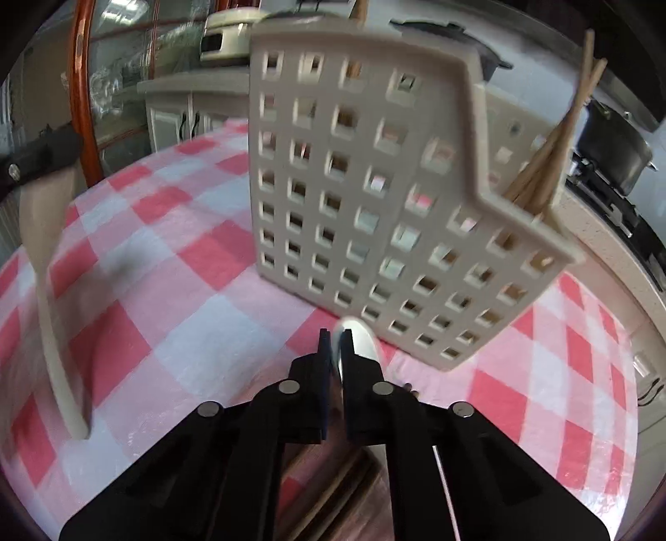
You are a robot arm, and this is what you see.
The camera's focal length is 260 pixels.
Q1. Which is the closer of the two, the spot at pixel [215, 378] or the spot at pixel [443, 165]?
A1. the spot at pixel [443, 165]

